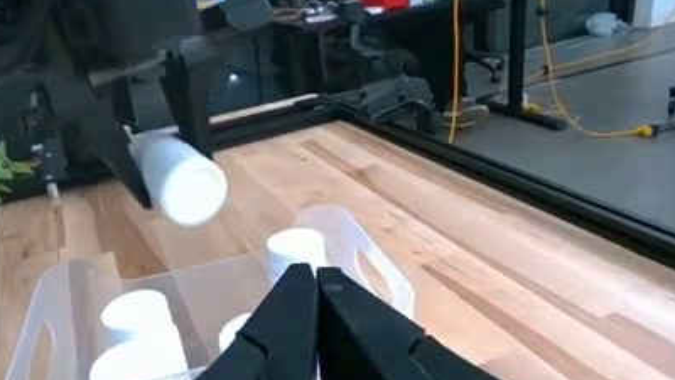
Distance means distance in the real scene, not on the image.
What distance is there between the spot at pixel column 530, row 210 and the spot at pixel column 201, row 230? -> approx. 0.31 meters
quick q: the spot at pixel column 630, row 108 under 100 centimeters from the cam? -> no
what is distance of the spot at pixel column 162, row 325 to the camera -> approx. 0.28 meters
